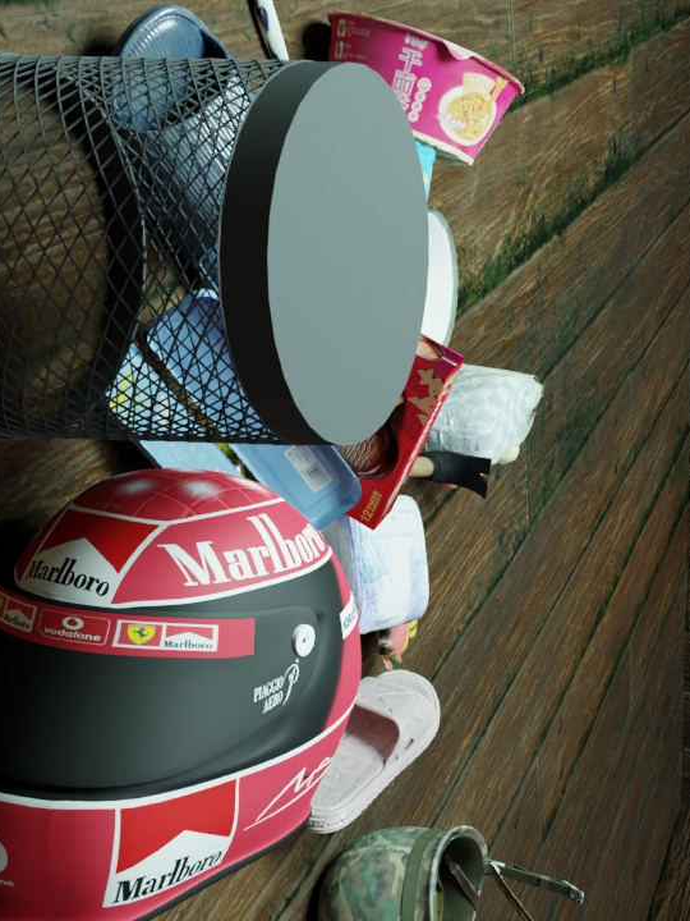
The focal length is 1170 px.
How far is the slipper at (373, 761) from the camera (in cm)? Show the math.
Edge pixels: (398, 668), (330, 833)
Physical size across the line of sight ≈ 16.9 cm
Size in pixels = sqrt((398 - 330)^2 + (833 - 668)^2) = 178 px
Depth = focal length * physical size / size in pixels = 1170 * 16.9 / 178 = 111.1 cm
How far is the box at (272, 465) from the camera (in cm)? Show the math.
Edge pixels: (156, 321), (321, 529)
Physical size across the line of sight ≈ 18.9 cm
Size in pixels = sqrt((321 - 156)^2 + (529 - 321)^2) = 265 px
Depth = focal length * physical size / size in pixels = 1170 * 18.9 / 265 = 83.4 cm
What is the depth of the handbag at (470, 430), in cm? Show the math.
Edge pixels: (508, 370), (456, 485)
Physical size across the line of sight ≈ 13.9 cm
Size in pixels = sqrt((508 - 456)^2 + (485 - 370)^2) = 126 px
Depth = focal length * physical size / size in pixels = 1170 * 13.9 / 126 = 129.1 cm
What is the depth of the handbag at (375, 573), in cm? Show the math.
Edge pixels: (346, 516), (387, 629)
Physical size across the line of sight ≈ 11.2 cm
Size in pixels = sqrt((387 - 346)^2 + (629 - 516)^2) = 120 px
Depth = focal length * physical size / size in pixels = 1170 * 11.2 / 120 = 109.2 cm
